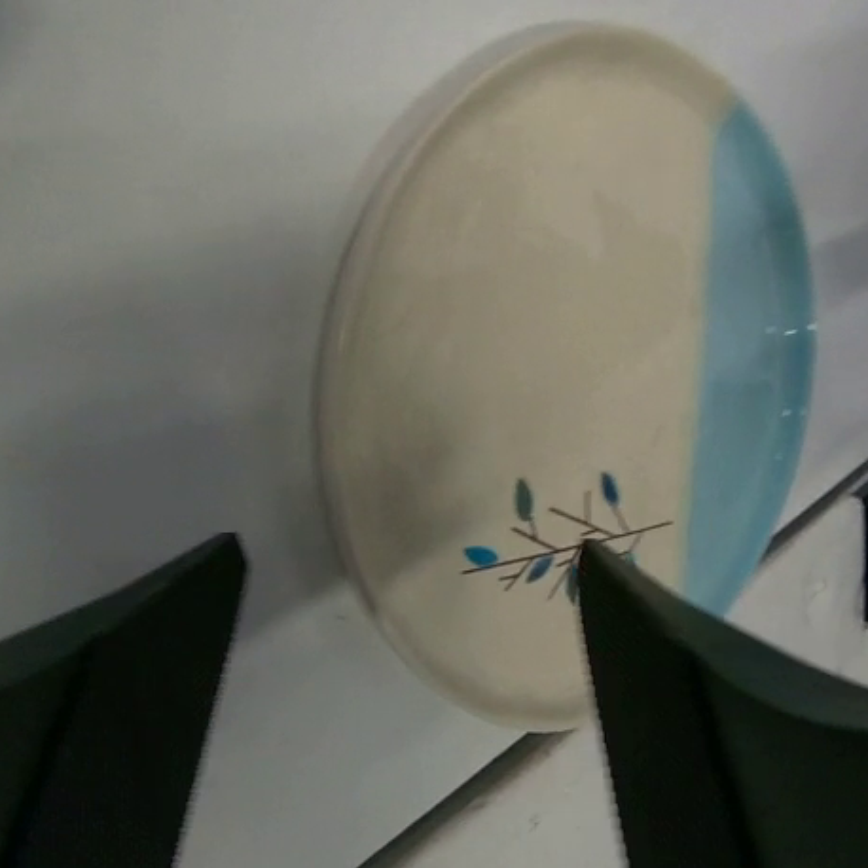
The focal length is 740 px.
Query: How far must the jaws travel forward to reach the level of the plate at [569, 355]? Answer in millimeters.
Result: 80 millimeters
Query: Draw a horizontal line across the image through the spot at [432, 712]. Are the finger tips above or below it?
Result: above
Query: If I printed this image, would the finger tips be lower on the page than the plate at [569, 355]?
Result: yes
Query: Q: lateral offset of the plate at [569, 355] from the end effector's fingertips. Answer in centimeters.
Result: right by 4 centimeters
